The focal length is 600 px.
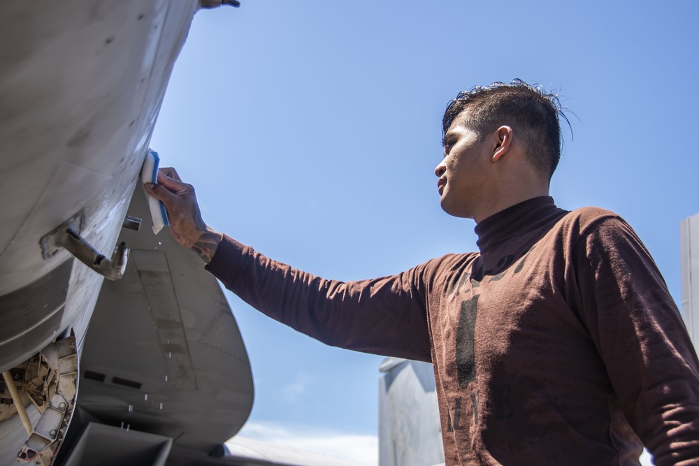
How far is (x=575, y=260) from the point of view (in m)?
1.51

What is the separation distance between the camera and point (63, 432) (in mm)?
1945

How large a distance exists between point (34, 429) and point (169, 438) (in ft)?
9.24

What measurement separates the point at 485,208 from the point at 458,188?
0.37 feet

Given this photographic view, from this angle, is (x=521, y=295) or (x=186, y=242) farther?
(x=186, y=242)

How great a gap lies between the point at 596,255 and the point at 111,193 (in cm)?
121

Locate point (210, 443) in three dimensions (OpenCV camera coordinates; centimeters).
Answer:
(-114, 172, 493)

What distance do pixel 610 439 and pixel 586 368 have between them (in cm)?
17

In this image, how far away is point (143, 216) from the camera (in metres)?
3.31

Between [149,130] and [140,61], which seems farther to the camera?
[149,130]

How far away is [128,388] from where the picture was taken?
432cm

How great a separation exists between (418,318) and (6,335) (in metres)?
1.26

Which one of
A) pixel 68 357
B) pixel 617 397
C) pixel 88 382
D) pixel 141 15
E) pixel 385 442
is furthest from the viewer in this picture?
pixel 385 442

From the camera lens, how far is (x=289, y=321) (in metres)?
2.23

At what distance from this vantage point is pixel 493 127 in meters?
2.04

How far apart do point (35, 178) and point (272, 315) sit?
1302mm

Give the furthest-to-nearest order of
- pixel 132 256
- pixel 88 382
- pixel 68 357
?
pixel 88 382 > pixel 132 256 > pixel 68 357

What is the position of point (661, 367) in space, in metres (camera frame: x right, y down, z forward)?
(0.67, 0.29, 1.29)

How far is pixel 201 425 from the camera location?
15.2 feet

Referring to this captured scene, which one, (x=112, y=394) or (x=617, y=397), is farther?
(x=112, y=394)

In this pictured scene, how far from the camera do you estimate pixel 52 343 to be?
201cm

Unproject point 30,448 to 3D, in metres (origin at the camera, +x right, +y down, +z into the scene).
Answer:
(-1.01, 0.68, 1.90)

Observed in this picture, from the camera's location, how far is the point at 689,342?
4.37 ft
